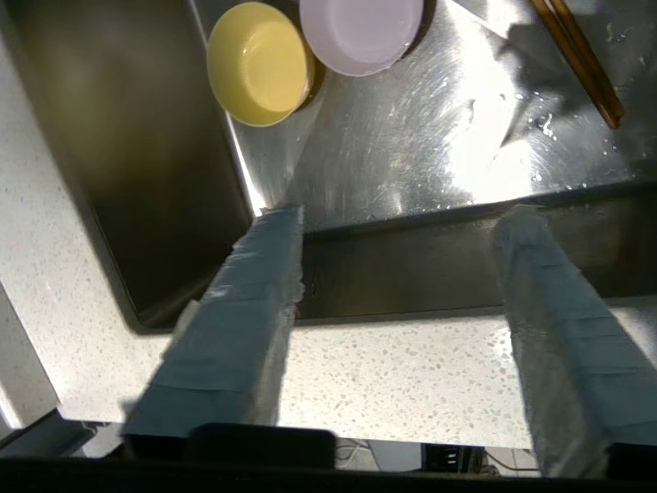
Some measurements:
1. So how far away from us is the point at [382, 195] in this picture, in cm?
49.6 cm
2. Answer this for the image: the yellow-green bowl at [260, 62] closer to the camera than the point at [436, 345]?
no
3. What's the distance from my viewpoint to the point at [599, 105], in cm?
37.8 cm
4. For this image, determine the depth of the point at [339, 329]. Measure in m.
0.311 m
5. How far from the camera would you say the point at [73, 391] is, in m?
0.489 m
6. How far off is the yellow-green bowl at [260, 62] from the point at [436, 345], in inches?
14.2 in
